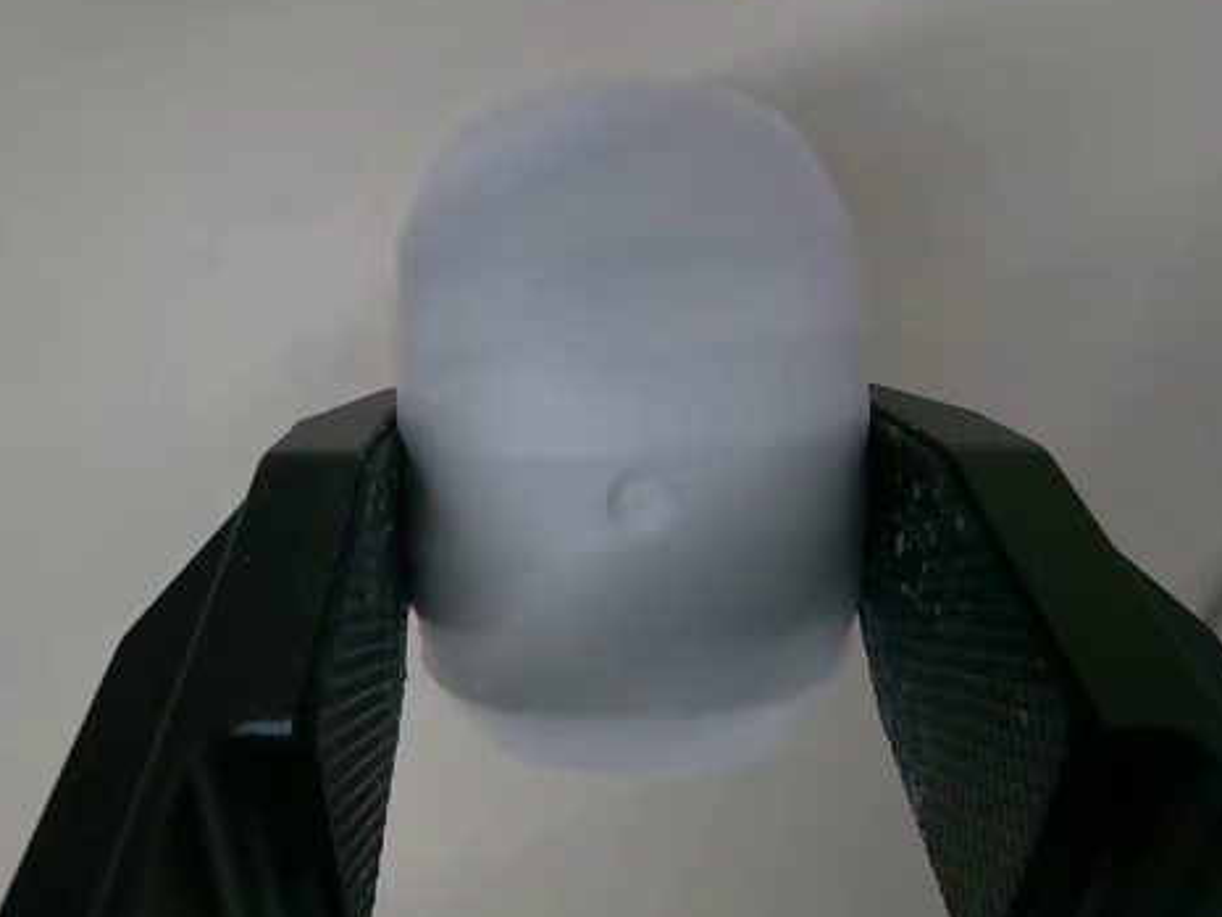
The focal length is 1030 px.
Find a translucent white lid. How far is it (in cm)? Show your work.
Location: (626, 303)
Endpoints: (400, 421), (865, 421)
Apparent size = 865 - 400 = 465 px
Physical size ≈ 3.8 cm
Distance = focal length · physical size / apparent size = 1030 · 3.8 / 465 = 8.4 cm
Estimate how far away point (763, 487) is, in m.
0.08
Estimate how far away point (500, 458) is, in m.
0.08
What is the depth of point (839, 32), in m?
0.12
